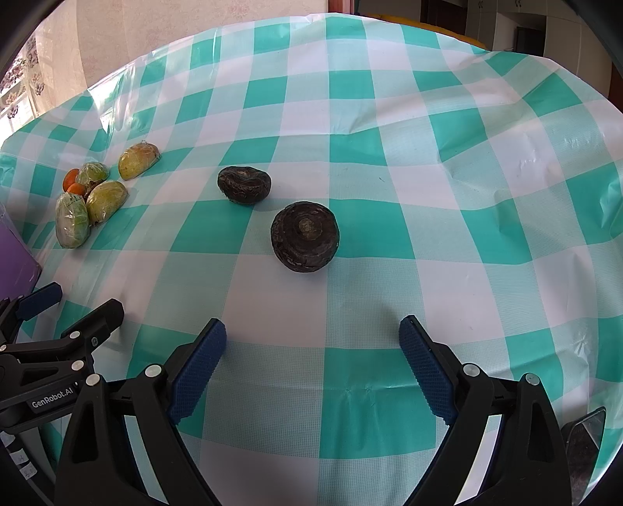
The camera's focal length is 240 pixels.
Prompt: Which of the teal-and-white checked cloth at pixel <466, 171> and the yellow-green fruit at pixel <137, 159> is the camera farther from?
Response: the yellow-green fruit

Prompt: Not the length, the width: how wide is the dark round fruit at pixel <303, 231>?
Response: Just about 3.8 cm.

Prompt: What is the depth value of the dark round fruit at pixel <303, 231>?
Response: Somewhere near 13.1 cm.

